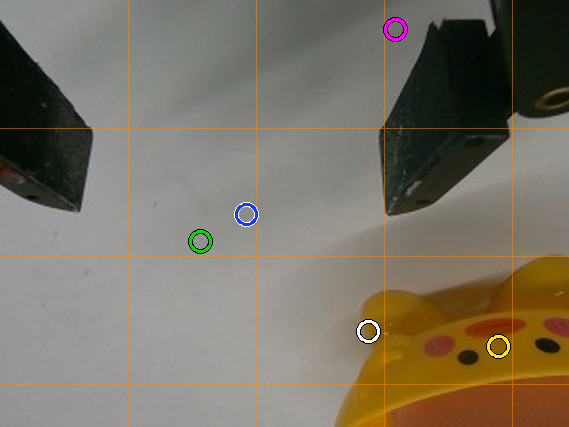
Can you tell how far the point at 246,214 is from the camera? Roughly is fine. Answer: Roughly 0.15 m from the viewpoint.
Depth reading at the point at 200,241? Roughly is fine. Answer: 0.16 m or so.
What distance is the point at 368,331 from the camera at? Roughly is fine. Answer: About 0.16 m from the camera.
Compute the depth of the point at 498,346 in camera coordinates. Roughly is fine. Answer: The depth is 0.11 m.
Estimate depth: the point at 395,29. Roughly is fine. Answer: The point at 395,29 sits about 0.12 m away.
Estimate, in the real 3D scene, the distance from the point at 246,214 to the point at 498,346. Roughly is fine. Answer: About 0.10 m, straight-line.
